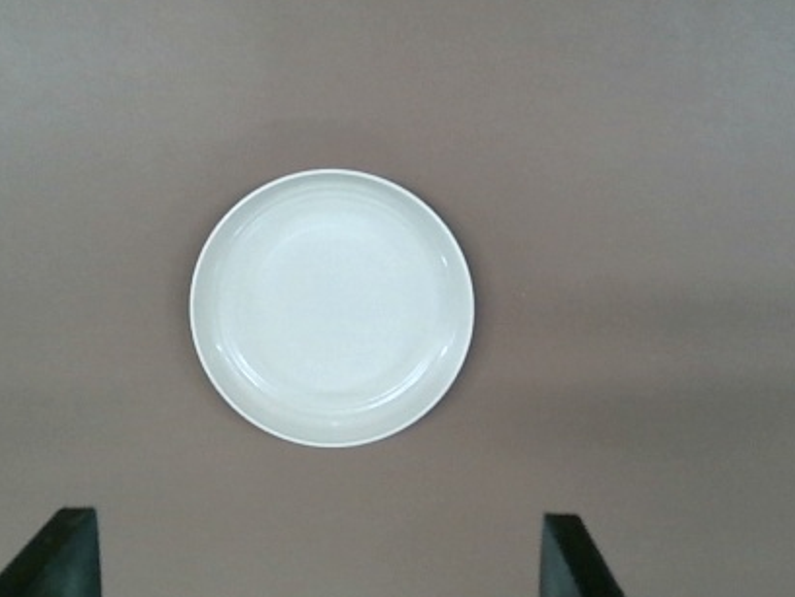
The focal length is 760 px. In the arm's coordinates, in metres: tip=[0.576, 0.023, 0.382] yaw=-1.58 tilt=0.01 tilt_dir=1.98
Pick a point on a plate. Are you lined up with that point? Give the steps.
Plate: pixel (329, 292)
Going straight down, the gripper lands at: (362, 275)
Gap right in the image ≈ -0.024 m
Gap up in the image ≈ -0.013 m
Image right, in the arm's axes = (cos(yaw), sin(yaw)) = (cos(-1.58), sin(-1.58)) = (-0.009, -1.000)
Image up, in the arm's axes = (-sin(yaw), cos(yaw)) = (1.000, -0.009)
Move = gap right × image right + gap up × image up = -0.024 × (-0.009, -1.000) + (-0.013) × (1.000, -0.009) = (-0.013, 0.024) m
Target = tip + move = (0.576, 0.023) + (-0.013, 0.024) = (0.563, 0.047) m
Length of the move = √((-0.013)² + 0.024²) = 0.027 m
Lined up (within 0.02 m)? 0.027 ≥ 0.02, so no
